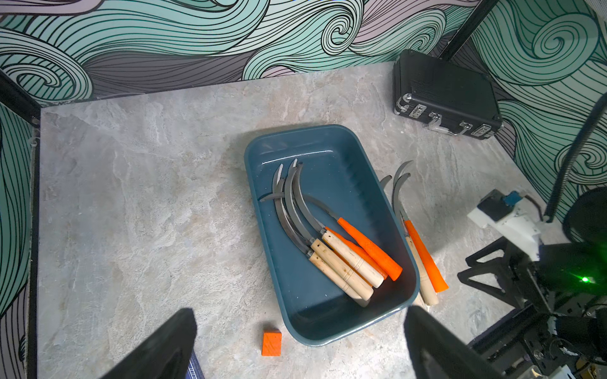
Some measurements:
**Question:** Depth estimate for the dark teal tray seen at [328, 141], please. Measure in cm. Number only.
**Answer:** 49.1

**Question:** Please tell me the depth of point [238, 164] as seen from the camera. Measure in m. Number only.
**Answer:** 0.458

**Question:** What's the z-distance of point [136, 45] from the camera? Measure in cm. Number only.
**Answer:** 42.5

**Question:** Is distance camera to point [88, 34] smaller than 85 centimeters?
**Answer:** Yep

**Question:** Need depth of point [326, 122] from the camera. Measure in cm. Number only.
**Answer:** 54.7

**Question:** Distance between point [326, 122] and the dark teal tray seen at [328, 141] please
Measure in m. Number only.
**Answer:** 0.081

